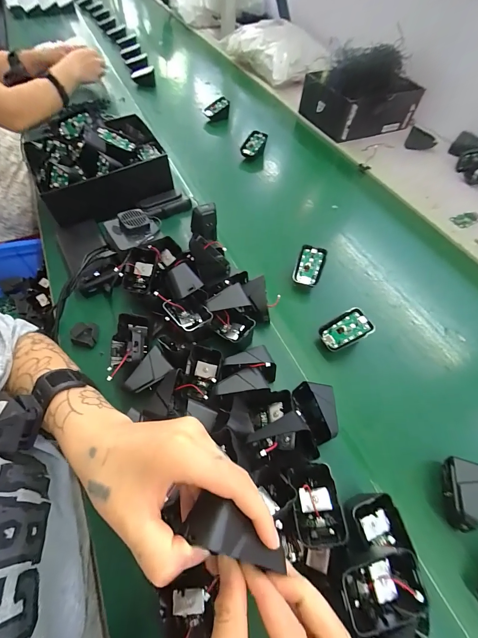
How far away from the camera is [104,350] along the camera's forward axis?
41.6 centimetres

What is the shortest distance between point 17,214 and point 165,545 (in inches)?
39.10

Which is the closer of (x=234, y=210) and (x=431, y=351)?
(x=431, y=351)

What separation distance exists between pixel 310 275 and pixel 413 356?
0.192 metres

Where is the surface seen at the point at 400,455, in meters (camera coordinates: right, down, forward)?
(0.202, 0.172, 0.369)

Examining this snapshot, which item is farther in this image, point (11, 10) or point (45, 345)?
point (11, 10)

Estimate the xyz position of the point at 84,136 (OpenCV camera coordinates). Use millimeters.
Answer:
(-268, -315, 495)

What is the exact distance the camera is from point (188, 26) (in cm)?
132.0

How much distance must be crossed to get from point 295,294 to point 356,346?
0.125 m

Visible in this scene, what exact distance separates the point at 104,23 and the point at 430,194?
158.1 centimetres

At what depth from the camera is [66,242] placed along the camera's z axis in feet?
1.570

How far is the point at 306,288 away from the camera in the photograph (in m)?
0.493

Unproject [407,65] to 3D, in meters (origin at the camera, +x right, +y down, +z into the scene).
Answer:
(0.440, -0.663, 0.786)

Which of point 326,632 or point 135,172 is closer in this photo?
point 326,632

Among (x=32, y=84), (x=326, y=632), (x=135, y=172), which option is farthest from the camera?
(x=32, y=84)

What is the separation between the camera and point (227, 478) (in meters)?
0.172

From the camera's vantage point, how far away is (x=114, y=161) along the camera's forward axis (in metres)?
0.512

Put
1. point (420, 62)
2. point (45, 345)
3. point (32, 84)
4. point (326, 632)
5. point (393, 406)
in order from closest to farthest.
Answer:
point (326, 632) < point (45, 345) < point (393, 406) < point (32, 84) < point (420, 62)

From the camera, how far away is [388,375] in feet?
1.380

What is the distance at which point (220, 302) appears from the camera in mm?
404

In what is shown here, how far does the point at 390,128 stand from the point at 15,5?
5.997 feet

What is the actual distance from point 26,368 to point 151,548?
0.213 metres

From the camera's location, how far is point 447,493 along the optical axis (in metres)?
0.319
